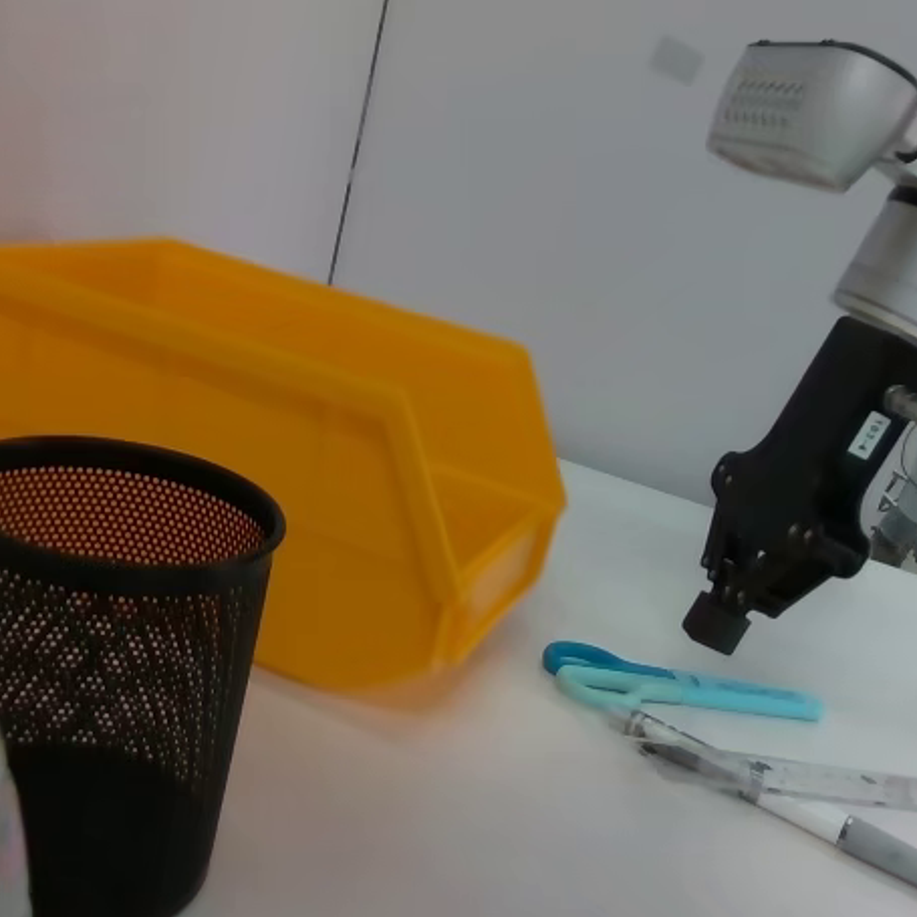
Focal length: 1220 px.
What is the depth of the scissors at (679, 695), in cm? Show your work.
Physical size ≈ 10.2 cm
Endpoints: (542, 665), (774, 717)
Size in the image = √((774 − 542)² + (717 − 665)²) = 238 px
Depth = focal length × physical size ÷ size in the image = 1220 × 10.2 ÷ 238 = 52.3 cm
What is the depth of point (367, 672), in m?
0.44
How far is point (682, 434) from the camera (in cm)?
82.6
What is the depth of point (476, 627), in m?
0.45
